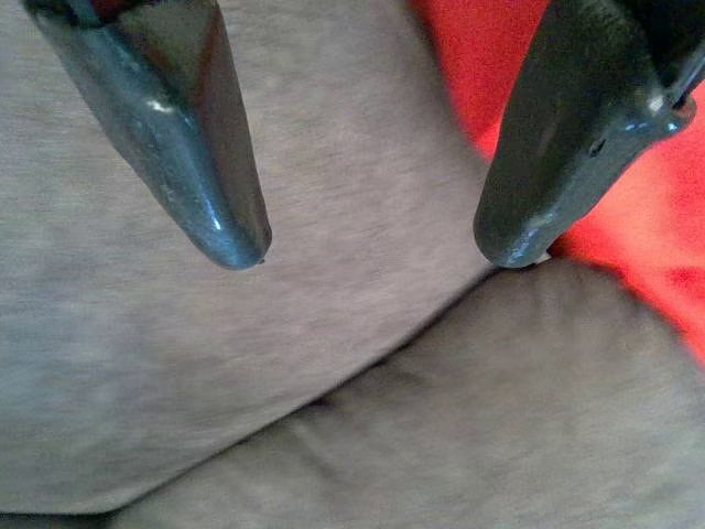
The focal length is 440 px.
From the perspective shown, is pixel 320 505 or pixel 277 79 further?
pixel 320 505

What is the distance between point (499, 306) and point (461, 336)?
0.107 ft

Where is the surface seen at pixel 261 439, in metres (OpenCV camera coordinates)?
(-0.079, 0.148, 0.368)

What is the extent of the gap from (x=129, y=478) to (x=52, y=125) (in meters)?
0.352

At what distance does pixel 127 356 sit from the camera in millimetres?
264

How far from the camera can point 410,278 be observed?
11.29 inches

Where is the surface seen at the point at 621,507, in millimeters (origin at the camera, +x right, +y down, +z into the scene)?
(174, 159, 282)

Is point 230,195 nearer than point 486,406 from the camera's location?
Yes

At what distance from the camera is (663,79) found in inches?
2.15

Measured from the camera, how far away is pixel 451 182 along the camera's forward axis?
10.01 inches

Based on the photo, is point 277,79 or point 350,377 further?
point 350,377

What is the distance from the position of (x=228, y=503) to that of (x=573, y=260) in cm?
34.3

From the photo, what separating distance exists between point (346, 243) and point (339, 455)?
17.4cm

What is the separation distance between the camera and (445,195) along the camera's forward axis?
10.13 inches

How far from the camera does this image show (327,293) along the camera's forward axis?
0.271 m

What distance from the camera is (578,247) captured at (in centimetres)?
27.9

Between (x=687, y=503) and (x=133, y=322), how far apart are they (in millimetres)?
369

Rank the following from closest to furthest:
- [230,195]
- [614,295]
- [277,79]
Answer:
1. [230,195]
2. [277,79]
3. [614,295]

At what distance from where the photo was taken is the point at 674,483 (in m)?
0.275

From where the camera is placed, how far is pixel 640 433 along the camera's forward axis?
26.1cm

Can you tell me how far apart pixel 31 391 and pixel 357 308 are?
21.2 cm

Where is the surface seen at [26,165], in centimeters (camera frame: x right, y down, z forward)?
(-13.5, -4.0, 17.7)

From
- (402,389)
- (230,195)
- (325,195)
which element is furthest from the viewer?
(402,389)
